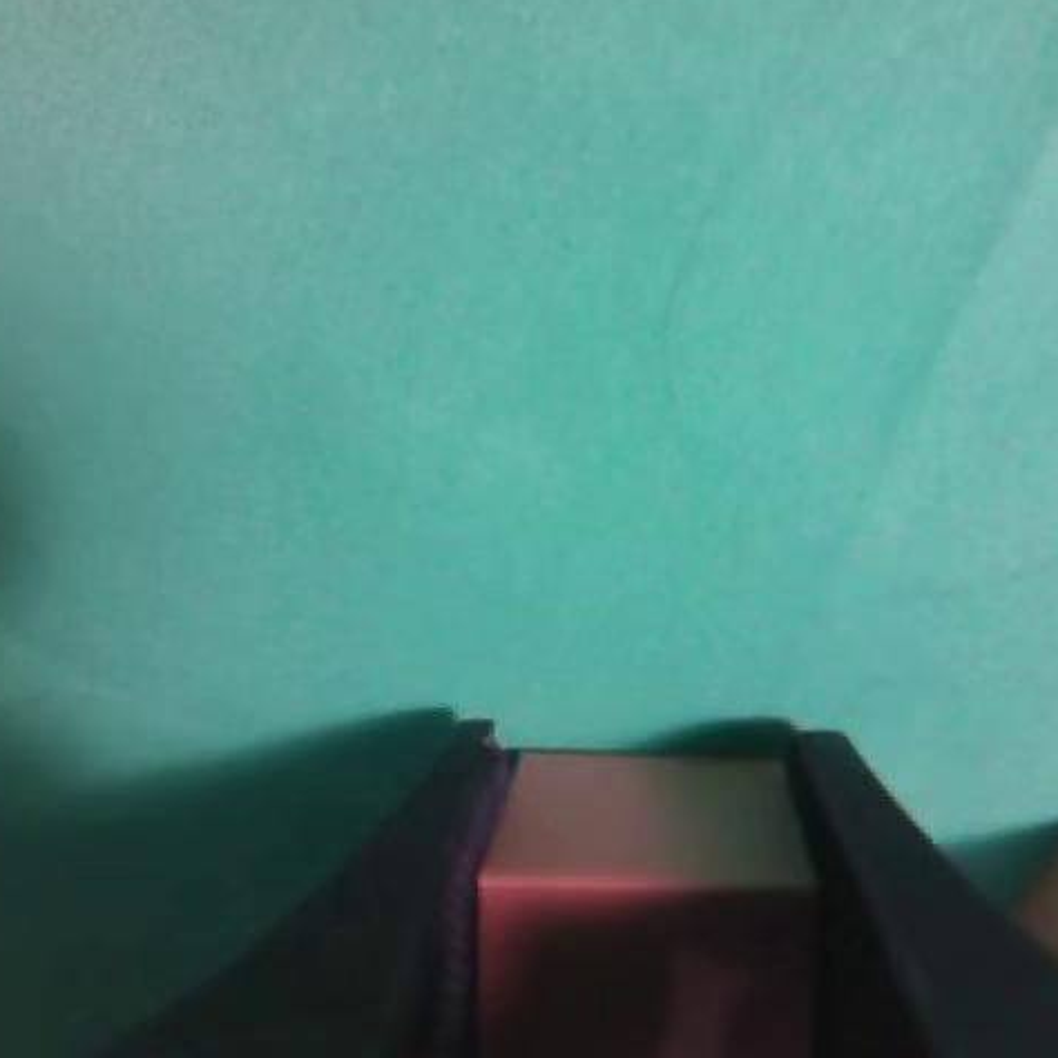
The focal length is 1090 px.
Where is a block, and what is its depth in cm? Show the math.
Position in the image: (643, 880)
Endpoints: (481, 905), (815, 905)
Apparent size = 815 - 481 = 334 px
Physical size ≈ 2.9 cm
Distance from the camera = focal length · physical size / apparent size = 1090 · 2.9 / 334 = 9.5 cm
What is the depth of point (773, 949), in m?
0.097
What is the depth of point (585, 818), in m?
0.109
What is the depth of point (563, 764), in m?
0.124
